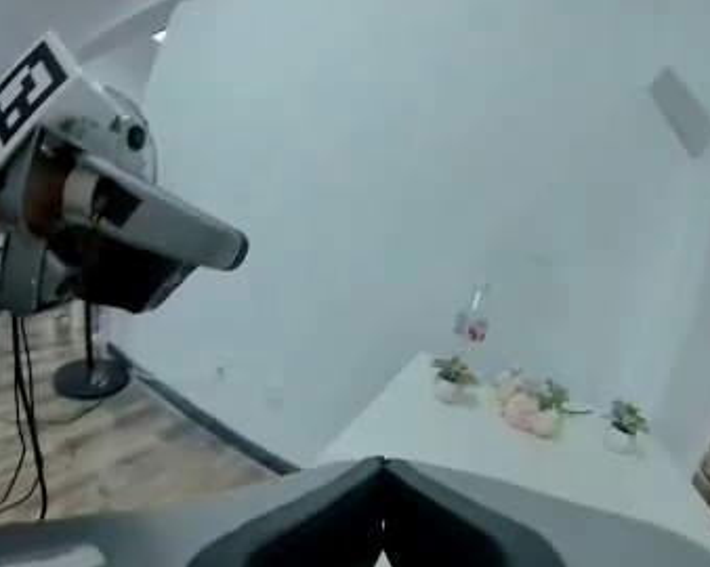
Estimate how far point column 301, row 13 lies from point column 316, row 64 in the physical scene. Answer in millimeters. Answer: Straight line: 272 millimeters.
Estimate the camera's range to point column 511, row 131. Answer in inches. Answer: It's 29.7 inches away.
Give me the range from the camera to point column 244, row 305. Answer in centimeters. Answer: Approximately 115.4 centimeters.
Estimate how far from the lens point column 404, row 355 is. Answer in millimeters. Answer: 905 millimeters from the camera.
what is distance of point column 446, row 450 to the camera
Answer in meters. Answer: Roughly 0.394 meters from the viewpoint.
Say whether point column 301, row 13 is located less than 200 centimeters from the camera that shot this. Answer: yes
